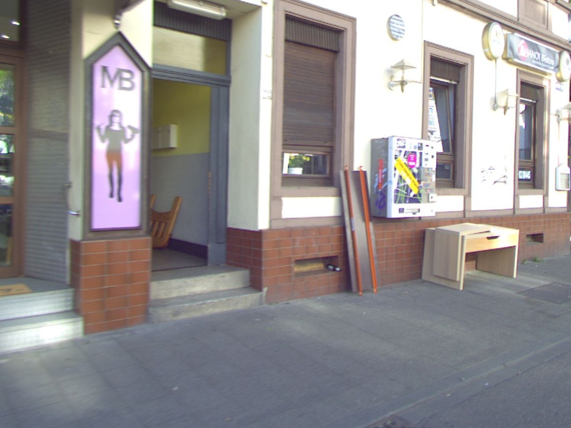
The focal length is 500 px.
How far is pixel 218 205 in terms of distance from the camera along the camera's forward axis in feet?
20.0

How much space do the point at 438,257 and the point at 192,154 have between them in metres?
3.74

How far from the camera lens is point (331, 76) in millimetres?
6385

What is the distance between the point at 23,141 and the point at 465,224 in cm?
561

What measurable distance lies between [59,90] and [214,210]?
2110mm

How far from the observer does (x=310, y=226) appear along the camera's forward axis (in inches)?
237

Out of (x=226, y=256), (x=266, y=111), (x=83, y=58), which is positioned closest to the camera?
(x=83, y=58)

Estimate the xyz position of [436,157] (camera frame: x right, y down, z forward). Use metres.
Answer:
(2.41, -0.87, 7.87)

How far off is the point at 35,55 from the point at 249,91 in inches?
86.3

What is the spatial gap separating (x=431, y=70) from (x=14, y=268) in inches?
236

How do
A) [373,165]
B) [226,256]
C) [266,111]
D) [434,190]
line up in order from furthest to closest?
[434,190], [373,165], [226,256], [266,111]

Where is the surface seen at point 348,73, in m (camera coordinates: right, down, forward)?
(0.82, -1.75, 6.38)

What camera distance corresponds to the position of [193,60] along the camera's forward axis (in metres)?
7.08

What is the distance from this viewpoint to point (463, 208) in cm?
795

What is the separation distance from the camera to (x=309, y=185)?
6.11 m

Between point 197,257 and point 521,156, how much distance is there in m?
6.53

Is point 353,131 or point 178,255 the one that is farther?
point 178,255

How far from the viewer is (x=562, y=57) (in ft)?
31.7

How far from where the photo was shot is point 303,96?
6125 millimetres

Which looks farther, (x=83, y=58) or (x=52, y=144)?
(x=52, y=144)

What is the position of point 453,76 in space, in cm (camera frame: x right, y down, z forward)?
(275, -215, 795)

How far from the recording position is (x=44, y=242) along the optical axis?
5.11 metres

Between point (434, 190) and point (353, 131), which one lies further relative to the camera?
point (434, 190)
